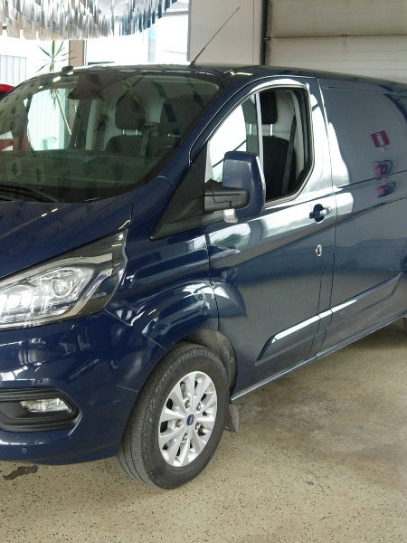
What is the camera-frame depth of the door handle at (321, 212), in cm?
441.1
